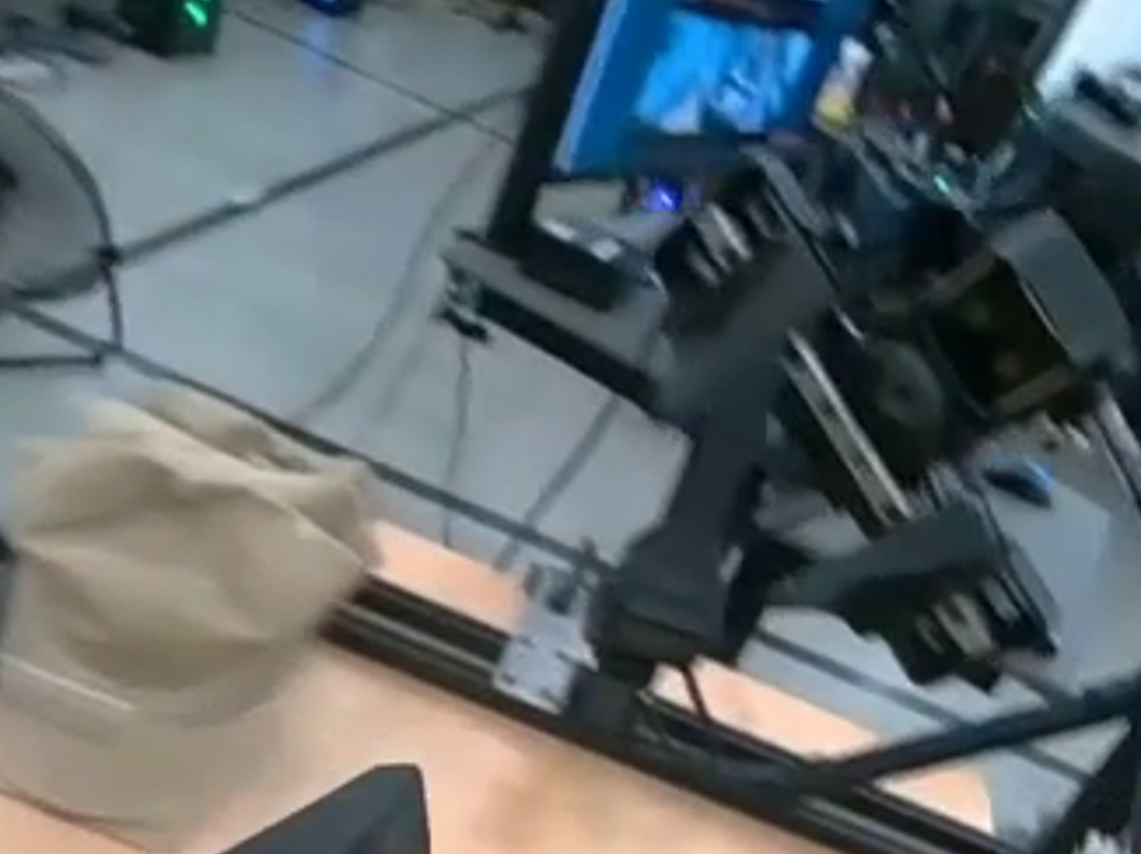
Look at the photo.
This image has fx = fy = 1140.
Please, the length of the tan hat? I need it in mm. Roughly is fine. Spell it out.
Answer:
two hundred sixty millimetres
